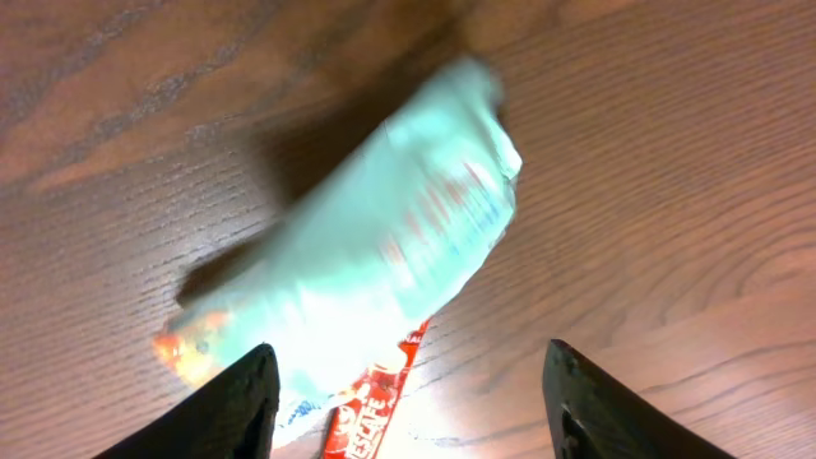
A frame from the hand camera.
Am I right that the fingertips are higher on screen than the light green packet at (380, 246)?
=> no
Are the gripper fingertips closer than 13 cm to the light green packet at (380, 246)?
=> yes
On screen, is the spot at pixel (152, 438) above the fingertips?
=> no
